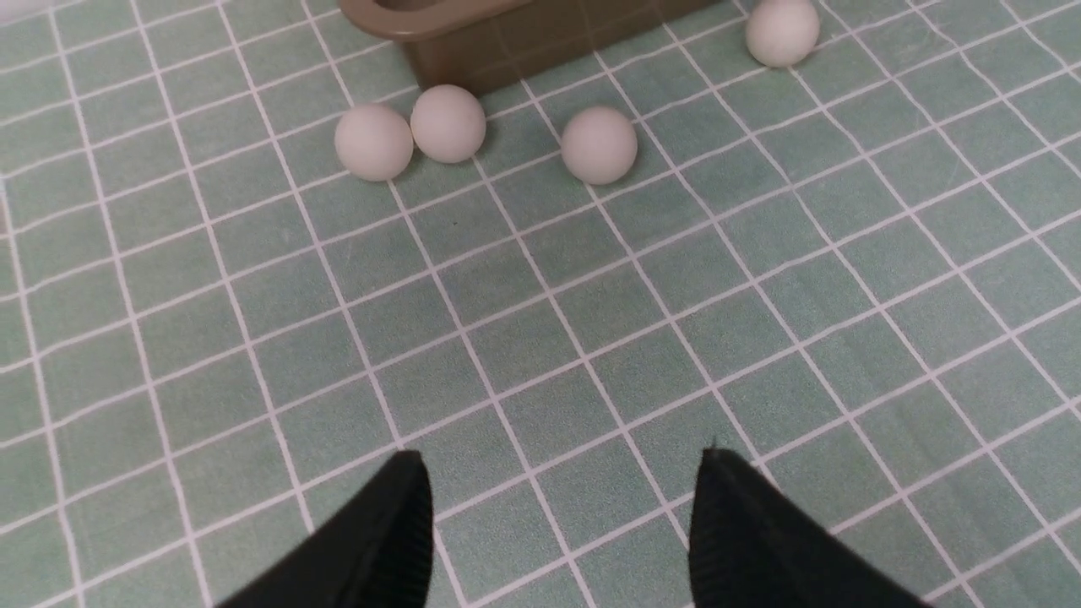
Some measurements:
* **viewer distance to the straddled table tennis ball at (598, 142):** 38.5 cm
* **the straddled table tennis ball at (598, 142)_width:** 3.9 cm
